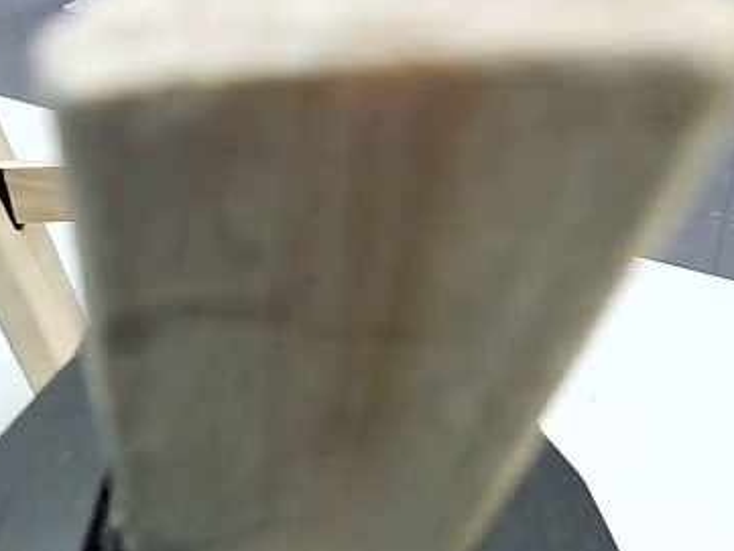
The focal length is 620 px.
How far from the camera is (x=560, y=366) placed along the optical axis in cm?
4.6

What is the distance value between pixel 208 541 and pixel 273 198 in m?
0.033

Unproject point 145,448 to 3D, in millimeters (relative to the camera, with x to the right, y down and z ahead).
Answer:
(-17, 14, 47)

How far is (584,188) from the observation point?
0.125 feet

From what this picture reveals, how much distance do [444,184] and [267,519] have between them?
33 millimetres

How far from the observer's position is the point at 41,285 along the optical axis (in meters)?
0.228

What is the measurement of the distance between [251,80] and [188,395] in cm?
2.4

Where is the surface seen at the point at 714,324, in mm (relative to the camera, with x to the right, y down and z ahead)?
(172, 24, 338)

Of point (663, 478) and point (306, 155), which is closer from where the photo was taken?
point (306, 155)

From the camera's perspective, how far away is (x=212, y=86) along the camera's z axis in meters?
0.033

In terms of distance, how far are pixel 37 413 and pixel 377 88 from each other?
53 millimetres

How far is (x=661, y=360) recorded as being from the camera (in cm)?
31.9

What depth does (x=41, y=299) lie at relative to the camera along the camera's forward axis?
0.228m

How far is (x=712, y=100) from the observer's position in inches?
1.42

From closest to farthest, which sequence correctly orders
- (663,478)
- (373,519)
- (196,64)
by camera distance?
(196,64) < (373,519) < (663,478)

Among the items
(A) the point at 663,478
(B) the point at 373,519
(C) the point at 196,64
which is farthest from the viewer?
(A) the point at 663,478

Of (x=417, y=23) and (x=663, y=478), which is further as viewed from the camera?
(x=663, y=478)

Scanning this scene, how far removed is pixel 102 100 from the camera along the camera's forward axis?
3.3cm

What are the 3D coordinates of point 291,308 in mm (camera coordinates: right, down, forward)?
(-5, 2, 41)

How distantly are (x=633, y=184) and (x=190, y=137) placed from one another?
0.085 feet

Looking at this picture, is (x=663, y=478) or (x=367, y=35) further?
(x=663, y=478)

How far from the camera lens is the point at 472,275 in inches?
1.61
